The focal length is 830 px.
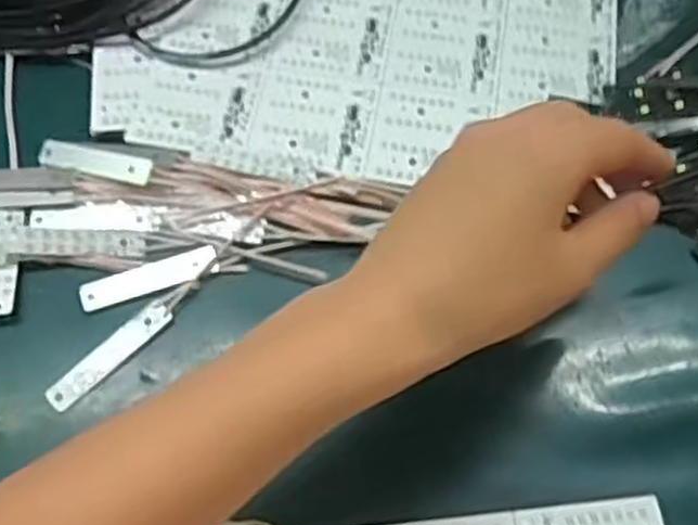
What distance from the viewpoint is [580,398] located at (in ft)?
1.148

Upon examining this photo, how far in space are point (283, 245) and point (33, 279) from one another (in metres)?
0.111

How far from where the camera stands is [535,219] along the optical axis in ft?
0.844

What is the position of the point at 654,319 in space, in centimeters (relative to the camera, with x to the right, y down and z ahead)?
(13.5, 2.5, 36.7)

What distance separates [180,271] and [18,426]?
0.091 metres

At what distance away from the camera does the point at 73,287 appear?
0.367 meters

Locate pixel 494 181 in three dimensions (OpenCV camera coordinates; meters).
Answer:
(0.046, -0.025, 0.259)

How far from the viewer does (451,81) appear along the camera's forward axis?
0.411 meters

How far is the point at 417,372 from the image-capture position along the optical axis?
0.850ft

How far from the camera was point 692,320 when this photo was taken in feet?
1.206

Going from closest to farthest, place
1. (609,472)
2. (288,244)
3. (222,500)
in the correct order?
(222,500) < (609,472) < (288,244)

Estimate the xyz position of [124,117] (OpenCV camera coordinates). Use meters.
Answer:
(-0.107, -0.069, 0.396)

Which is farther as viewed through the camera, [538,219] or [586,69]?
[586,69]

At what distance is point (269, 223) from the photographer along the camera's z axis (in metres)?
0.375

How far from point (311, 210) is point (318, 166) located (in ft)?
0.076

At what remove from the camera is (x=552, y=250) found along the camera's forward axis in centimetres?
26.4

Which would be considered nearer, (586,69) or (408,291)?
(408,291)

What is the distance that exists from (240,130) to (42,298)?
118 millimetres

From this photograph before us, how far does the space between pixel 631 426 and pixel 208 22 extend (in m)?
0.280

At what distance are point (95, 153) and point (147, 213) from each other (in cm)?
4.0

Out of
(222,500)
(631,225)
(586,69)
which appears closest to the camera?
(222,500)

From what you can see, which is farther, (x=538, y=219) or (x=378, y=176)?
(x=378, y=176)

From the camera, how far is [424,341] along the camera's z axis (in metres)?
0.255
